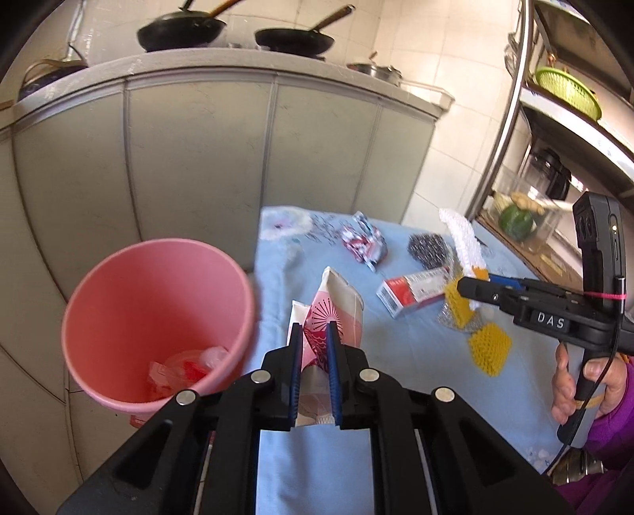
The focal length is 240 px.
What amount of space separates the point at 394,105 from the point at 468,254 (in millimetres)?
827

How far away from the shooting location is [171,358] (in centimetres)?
36.1

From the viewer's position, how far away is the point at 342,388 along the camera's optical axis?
0.07m

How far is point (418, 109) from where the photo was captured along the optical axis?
79.2 centimetres

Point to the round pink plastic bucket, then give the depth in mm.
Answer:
[159,317], 321 mm

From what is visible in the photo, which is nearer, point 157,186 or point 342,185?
point 157,186

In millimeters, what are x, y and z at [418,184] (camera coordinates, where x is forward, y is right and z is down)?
(1095, 512, -421)

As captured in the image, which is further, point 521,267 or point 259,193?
point 259,193

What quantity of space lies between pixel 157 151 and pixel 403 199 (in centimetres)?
106.8

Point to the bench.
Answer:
[396,376]

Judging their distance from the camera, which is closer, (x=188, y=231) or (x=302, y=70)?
(x=302, y=70)

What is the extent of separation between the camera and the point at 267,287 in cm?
26.3

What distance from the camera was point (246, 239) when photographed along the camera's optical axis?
0.82 metres

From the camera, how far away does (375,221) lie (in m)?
0.42

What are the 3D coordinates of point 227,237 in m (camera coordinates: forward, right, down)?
(0.771, -0.292, -0.105)

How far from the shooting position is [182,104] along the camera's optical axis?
43.3 cm

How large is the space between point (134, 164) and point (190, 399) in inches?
25.87

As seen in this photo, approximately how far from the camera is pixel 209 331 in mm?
370

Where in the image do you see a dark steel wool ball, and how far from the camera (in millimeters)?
(428, 246), 346 millimeters

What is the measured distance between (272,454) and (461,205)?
1125 millimetres
